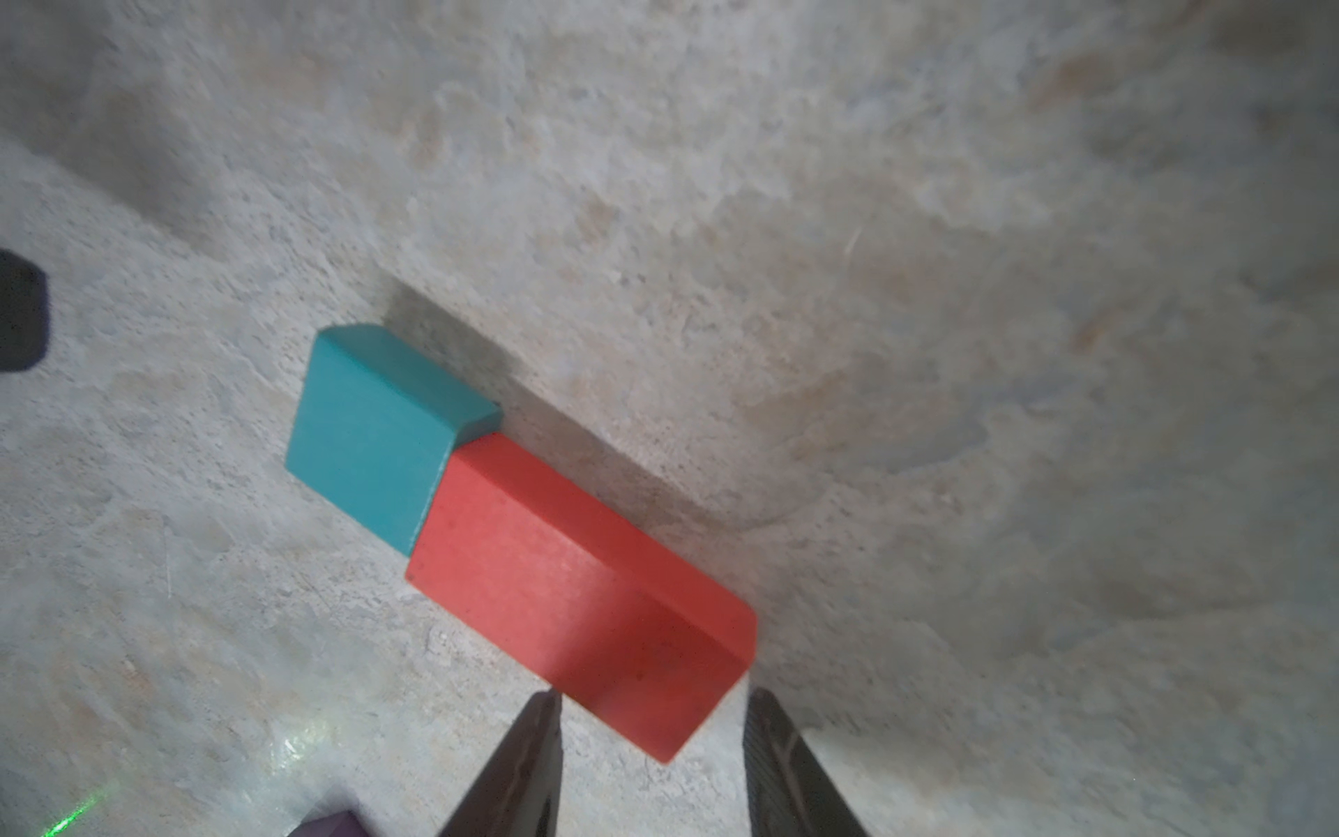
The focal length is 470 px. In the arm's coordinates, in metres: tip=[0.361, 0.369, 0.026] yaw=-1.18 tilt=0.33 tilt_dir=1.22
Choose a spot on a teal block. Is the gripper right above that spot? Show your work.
Teal block: at (377, 428)
Going straight down, the gripper lands at: (654, 707)
Offset right in the picture ≈ -0.048 m
Offset up in the picture ≈ 0.053 m
Picture right, in the arm's axes = (cos(yaw), sin(yaw)) = (cos(-1.18), sin(-1.18)) = (0.381, -0.925)
Picture up, in the arm's axes = (-sin(yaw), cos(yaw)) = (0.925, 0.381)
Move = offset right × picture right + offset up × picture up = -0.048 × (0.381, -0.925) + 0.053 × (0.925, 0.381) = (0.031, 0.065) m
New position = tip + move = (0.361, 0.369) + (0.031, 0.065) = (0.392, 0.434) m
Distance to move = √(0.031² + 0.065²) = 0.072 m
Lined up (within 0.02 m)? 0.072 ≥ 0.02, so no
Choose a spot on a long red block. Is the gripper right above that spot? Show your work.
Long red block: at (580, 580)
Going straight down, the gripper lands at: (654, 707)
Offset right in the picture ≈ -0.011 m
Offset up in the picture ≈ 0.031 m
Picture right, in the arm's axes = (cos(yaw), sin(yaw)) = (cos(-1.18), sin(-1.18)) = (0.381, -0.925)
Picture up, in the arm's axes = (-sin(yaw), cos(yaw)) = (0.925, 0.381)
Move = offset right × picture right + offset up × picture up = -0.011 × (0.381, -0.925) + 0.031 × (0.925, 0.381) = (0.024, 0.022) m
New position = tip + move = (0.361, 0.369) + (0.024, 0.022) = (0.385, 0.391) m
Distance to move = √(0.024² + 0.022²) = 0.033 m
Lined up (within 0.02 m)? 0.033 ≥ 0.02, so no
